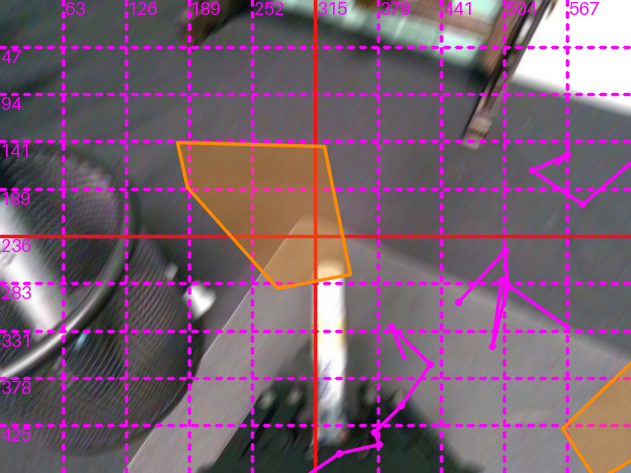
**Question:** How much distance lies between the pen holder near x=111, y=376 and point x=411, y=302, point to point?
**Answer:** 141 millimeters

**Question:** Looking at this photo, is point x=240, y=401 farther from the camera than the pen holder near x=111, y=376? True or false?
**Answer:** true

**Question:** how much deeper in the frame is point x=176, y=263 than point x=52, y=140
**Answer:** 86 millimeters

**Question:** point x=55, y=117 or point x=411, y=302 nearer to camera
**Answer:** point x=411, y=302

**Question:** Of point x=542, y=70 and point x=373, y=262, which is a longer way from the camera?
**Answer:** point x=542, y=70

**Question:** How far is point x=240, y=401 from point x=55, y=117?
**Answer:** 246 millimeters

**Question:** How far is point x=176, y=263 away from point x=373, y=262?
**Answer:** 108 millimeters

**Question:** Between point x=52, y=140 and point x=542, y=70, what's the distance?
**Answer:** 340 millimeters

